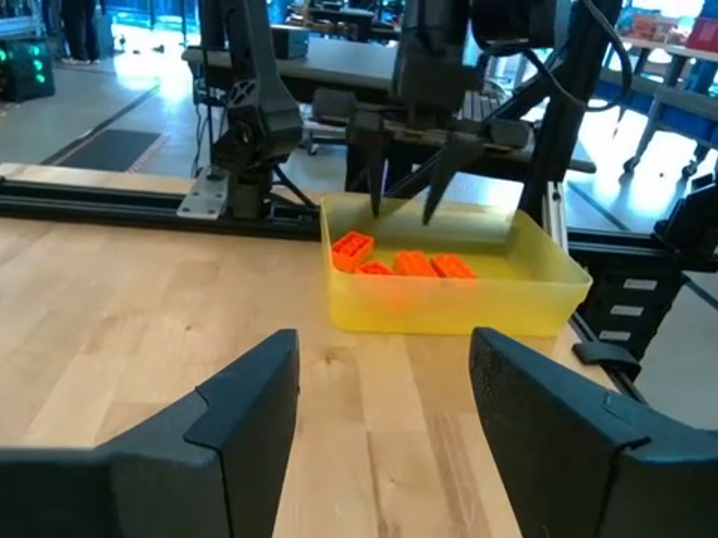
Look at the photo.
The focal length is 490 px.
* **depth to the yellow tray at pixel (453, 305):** 45.1 cm
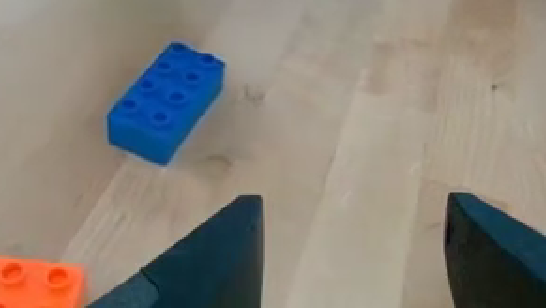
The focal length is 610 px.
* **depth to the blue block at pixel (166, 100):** 29.3 cm
